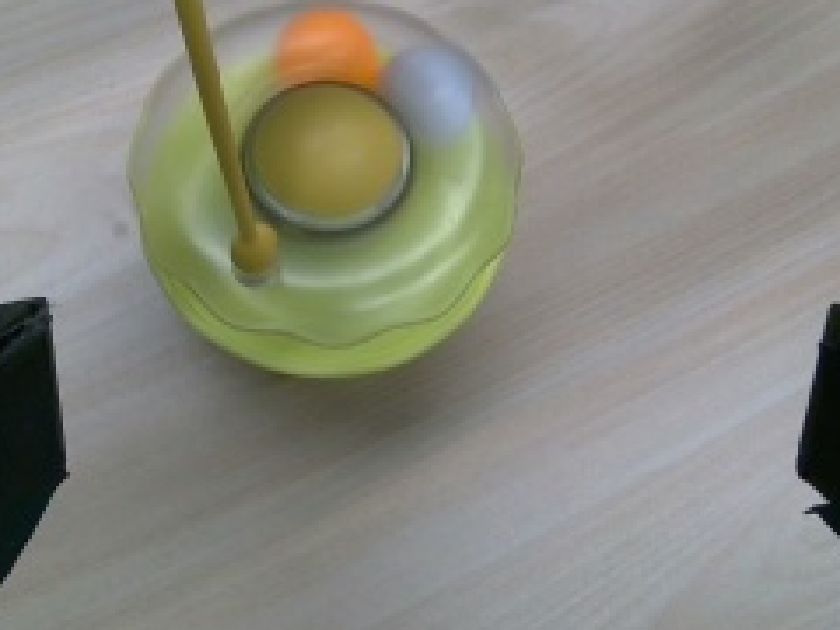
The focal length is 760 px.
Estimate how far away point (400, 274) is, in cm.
16.1
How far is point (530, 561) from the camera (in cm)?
20.0
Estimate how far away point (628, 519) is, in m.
0.20
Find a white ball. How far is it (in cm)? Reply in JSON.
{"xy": [425, 96], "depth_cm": 16.7}
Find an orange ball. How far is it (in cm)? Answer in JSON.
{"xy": [330, 47], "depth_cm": 17.0}
